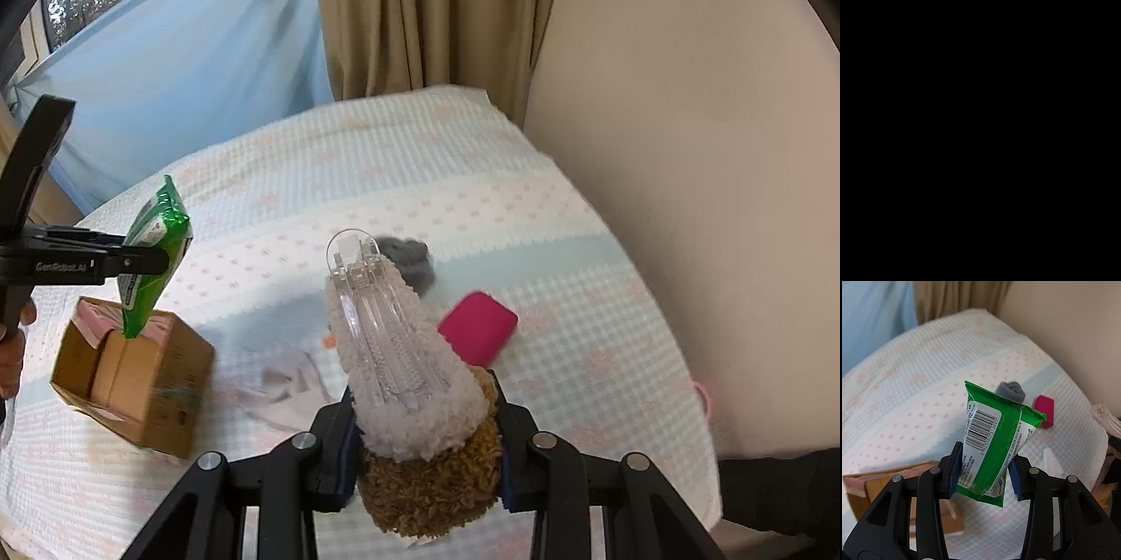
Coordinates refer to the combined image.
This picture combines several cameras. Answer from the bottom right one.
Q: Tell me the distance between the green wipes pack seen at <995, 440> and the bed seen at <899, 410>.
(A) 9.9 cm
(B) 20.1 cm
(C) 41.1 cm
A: (C)
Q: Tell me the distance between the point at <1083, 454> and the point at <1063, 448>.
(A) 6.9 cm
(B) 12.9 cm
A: (B)
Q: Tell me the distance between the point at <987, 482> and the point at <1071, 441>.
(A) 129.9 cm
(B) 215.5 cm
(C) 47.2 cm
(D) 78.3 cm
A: (C)
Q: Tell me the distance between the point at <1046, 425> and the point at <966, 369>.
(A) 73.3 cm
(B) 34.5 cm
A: (B)
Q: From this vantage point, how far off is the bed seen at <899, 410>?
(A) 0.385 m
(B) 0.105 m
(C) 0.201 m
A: (A)
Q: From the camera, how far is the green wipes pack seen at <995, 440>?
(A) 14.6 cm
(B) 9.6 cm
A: (B)
